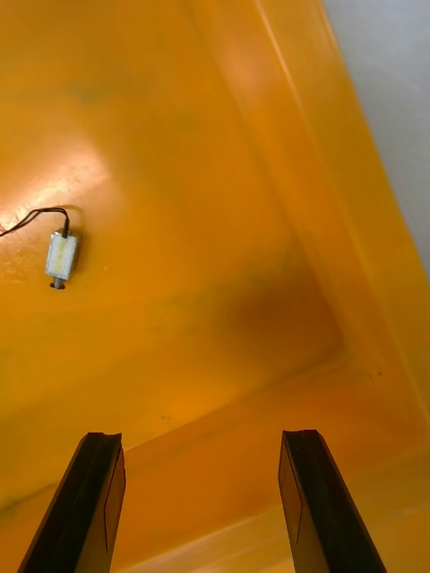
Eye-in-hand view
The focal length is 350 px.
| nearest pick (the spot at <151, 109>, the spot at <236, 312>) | The spot at <151, 109> |
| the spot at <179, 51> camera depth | 0.14 m |
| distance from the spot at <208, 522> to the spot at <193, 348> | 0.08 m |
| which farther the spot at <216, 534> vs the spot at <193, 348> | The spot at <193, 348> |
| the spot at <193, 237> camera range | 0.17 m |
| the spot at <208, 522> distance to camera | 0.14 m |
